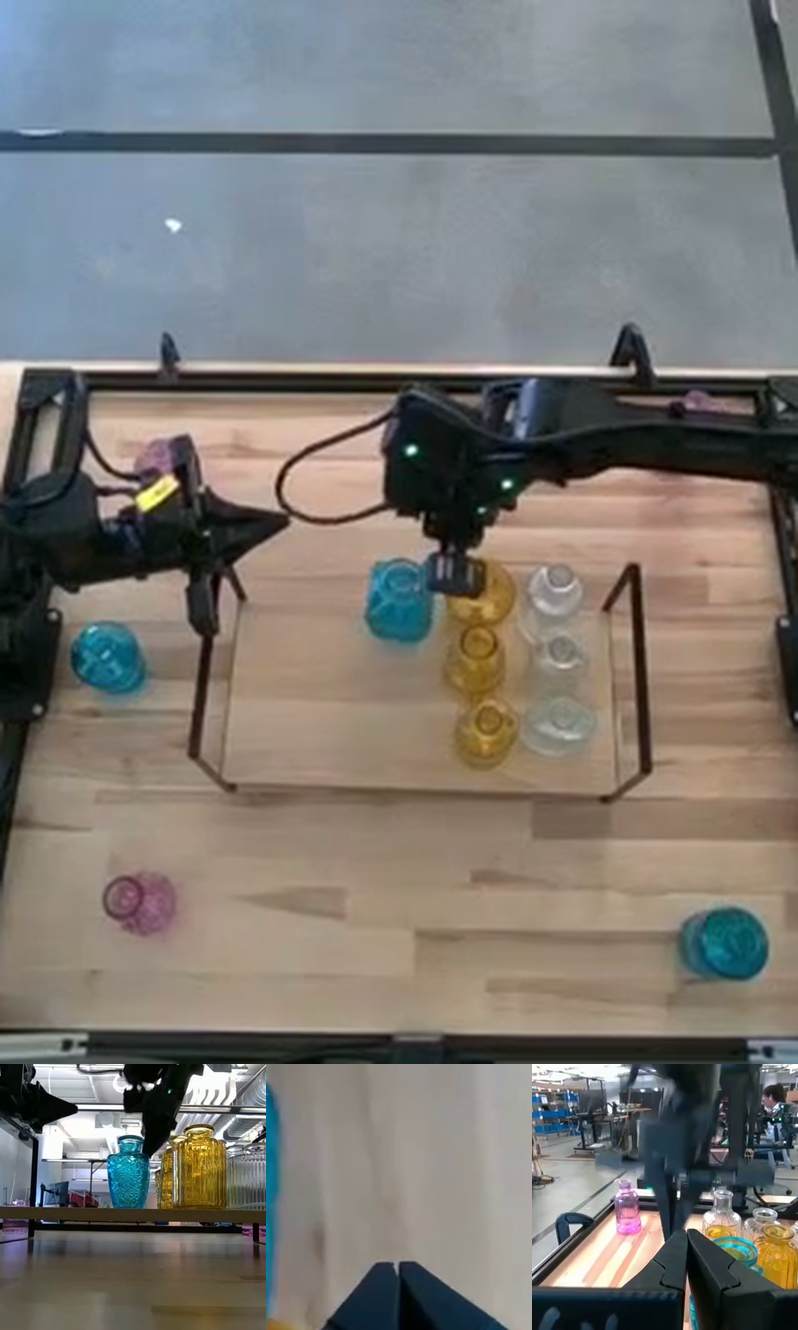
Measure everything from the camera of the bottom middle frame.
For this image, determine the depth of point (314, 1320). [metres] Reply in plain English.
The z-distance from the camera to point (314, 1320) is 0.254 metres.
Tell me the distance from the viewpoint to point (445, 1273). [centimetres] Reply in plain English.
The range from the camera to point (445, 1273) is 26.6 centimetres.
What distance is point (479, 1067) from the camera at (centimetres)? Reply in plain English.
The range from the camera to point (479, 1067) is 27.3 centimetres.
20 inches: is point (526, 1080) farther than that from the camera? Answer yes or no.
No
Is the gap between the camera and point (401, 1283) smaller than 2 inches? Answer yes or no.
No
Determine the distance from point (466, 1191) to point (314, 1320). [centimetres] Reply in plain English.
The distance from point (466, 1191) to point (314, 1320) is 10.8 centimetres.
